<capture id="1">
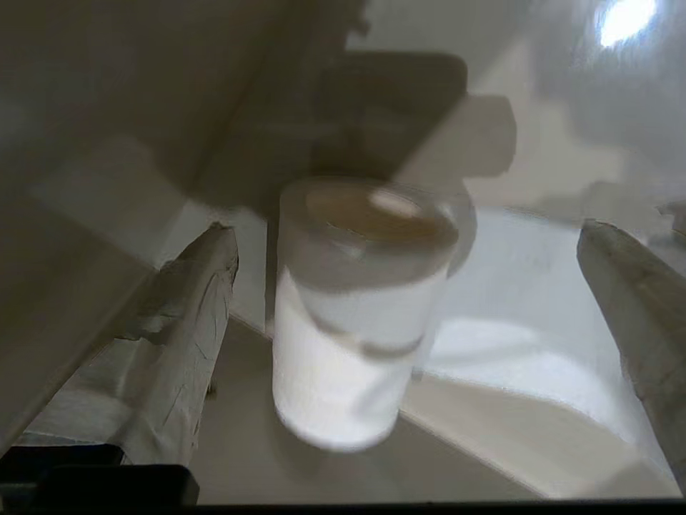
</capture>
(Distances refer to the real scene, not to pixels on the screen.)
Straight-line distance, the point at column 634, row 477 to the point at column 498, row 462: 0.080 m.
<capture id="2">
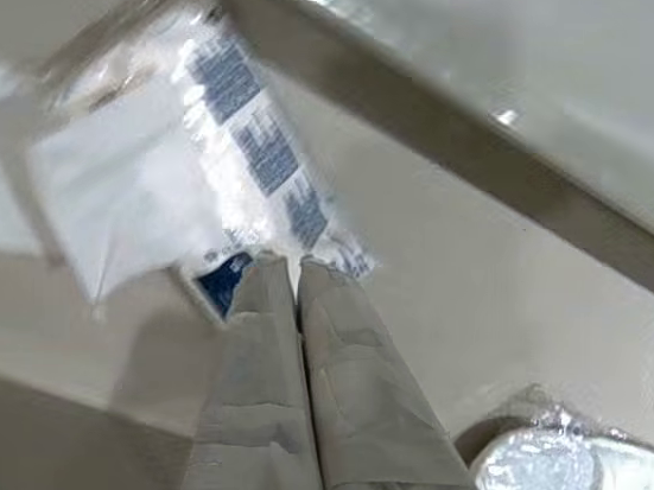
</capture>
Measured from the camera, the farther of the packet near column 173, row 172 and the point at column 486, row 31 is the packet near column 173, row 172.
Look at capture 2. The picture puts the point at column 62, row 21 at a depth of 0.386 m.
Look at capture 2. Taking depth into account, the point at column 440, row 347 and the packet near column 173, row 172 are 0.260 m apart.
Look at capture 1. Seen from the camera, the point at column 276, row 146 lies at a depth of 0.182 m.
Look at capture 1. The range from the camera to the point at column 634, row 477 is 0.259 m.
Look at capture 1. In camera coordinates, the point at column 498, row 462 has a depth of 0.268 m.
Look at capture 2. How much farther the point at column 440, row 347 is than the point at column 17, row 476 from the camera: 0.200 m.
